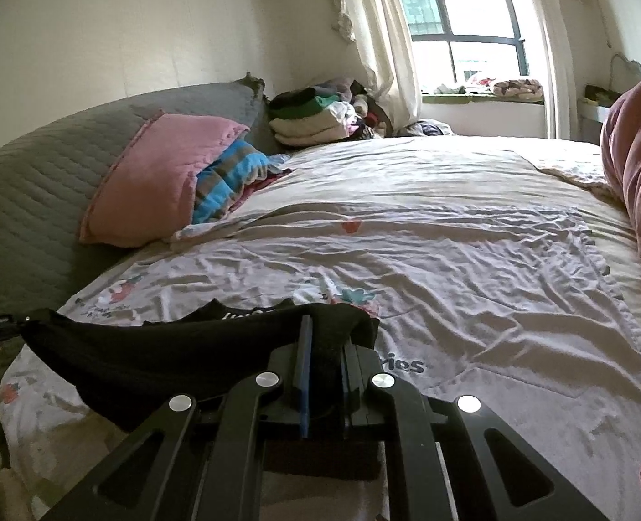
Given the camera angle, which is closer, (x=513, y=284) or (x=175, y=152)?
(x=513, y=284)

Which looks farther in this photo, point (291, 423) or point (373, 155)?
point (373, 155)

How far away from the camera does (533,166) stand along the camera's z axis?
76.8cm

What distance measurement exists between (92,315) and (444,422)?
771 millimetres

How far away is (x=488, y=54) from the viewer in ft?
6.98

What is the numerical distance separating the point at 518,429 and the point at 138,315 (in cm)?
65.0

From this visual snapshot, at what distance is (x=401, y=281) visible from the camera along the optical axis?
420 millimetres

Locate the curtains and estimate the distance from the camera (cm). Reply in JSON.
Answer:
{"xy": [381, 48], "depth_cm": 191.6}

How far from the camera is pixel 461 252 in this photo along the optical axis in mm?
441

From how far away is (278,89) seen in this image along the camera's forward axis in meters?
2.19

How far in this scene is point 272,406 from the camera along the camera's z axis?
0.07 meters

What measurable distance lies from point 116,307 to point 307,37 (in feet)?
9.19

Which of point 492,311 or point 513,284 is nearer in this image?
point 492,311

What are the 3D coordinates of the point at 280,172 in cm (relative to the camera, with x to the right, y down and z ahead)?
(-17.9, -38.5, 118.4)

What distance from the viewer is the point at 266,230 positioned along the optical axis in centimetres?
66.0

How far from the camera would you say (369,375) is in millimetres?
81

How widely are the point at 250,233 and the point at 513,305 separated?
0.58m

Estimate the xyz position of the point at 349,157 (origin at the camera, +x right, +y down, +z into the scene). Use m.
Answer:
(0.136, -0.480, 1.235)
